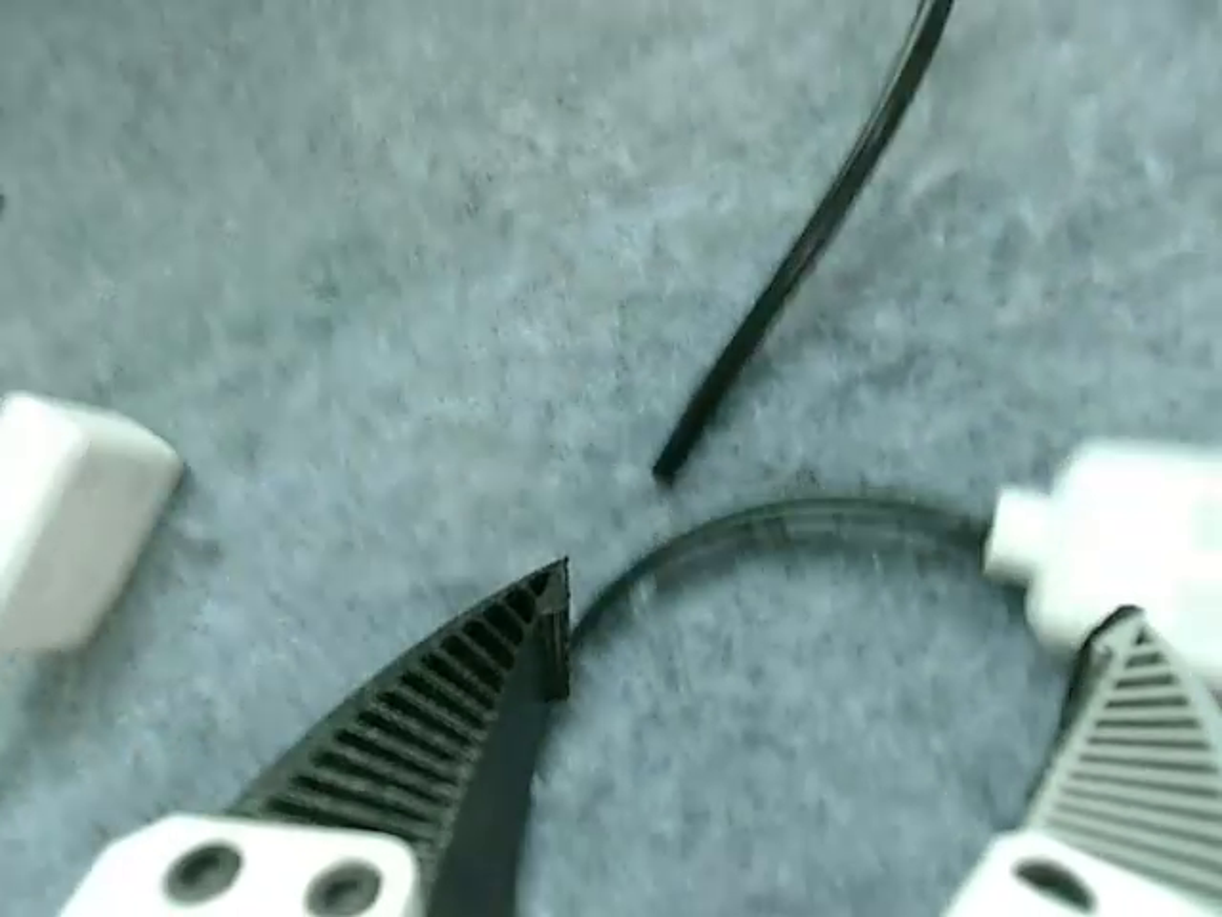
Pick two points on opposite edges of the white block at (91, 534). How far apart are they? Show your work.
Actual size ≈ 4.4 cm
Edges: (91, 407), (91, 631)
Size in the image = 631 − 407 = 224 px
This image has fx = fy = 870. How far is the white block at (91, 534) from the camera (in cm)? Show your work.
Distance = focal length × actual size ÷ size in the image = 870 × 4.4 ÷ 224 = 17.1 cm
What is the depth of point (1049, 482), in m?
0.13
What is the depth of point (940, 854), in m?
0.13
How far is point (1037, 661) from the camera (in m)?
0.13
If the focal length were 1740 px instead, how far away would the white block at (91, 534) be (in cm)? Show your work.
Distance = focal length × actual size ÷ size in the image = 1740 × 4.4 ÷ 224 = 34.2 cm
